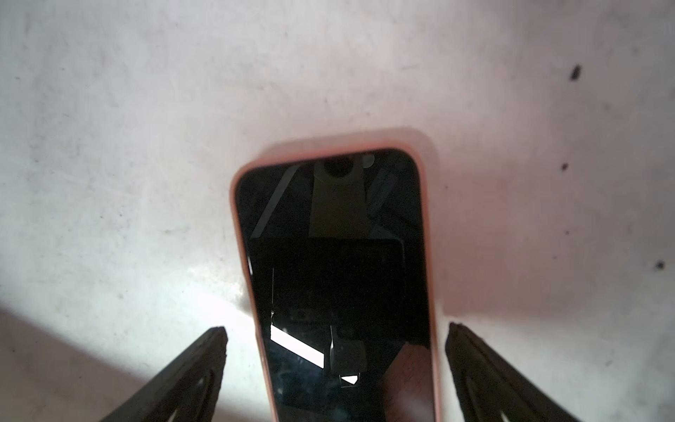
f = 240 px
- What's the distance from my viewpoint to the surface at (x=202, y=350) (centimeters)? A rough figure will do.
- About 8cm from the camera.
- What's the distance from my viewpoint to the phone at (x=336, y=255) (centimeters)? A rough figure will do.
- About 10cm from the camera.
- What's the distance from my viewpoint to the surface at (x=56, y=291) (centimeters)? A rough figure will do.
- About 12cm from the camera.
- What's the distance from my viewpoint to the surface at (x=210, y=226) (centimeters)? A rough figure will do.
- About 11cm from the camera.
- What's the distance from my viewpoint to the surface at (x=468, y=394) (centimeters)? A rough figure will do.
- About 8cm from the camera.
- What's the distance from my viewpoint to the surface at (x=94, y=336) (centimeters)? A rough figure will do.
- About 12cm from the camera.
